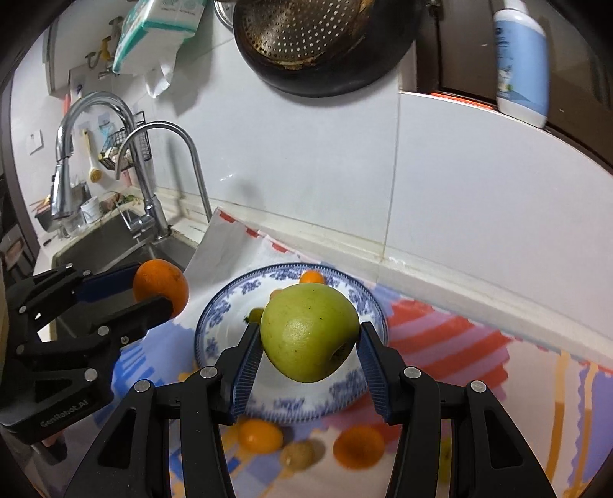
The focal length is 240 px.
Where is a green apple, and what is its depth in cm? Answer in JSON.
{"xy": [309, 327], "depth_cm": 9.1}
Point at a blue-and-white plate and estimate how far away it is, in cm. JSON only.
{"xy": [282, 400], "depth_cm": 19.1}
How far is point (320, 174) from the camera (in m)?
0.282
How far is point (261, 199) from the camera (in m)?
0.370
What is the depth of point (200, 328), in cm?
25.1
